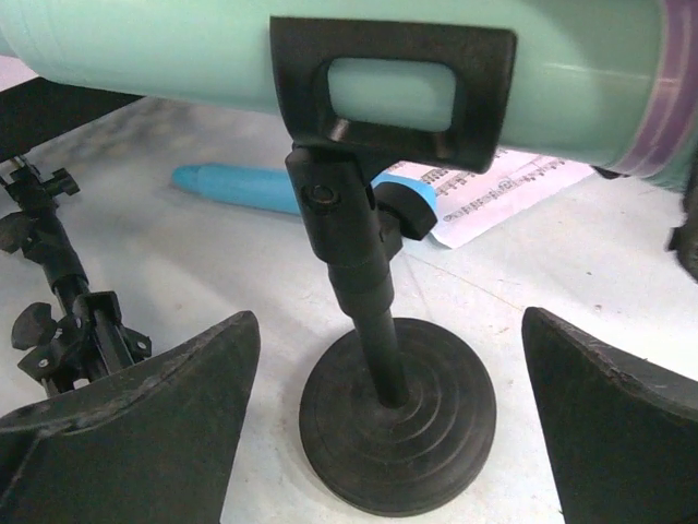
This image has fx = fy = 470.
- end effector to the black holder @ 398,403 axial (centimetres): 2.1
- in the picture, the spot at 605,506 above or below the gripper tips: below
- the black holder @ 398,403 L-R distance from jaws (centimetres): 0.5 right
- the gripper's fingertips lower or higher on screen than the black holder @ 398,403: higher
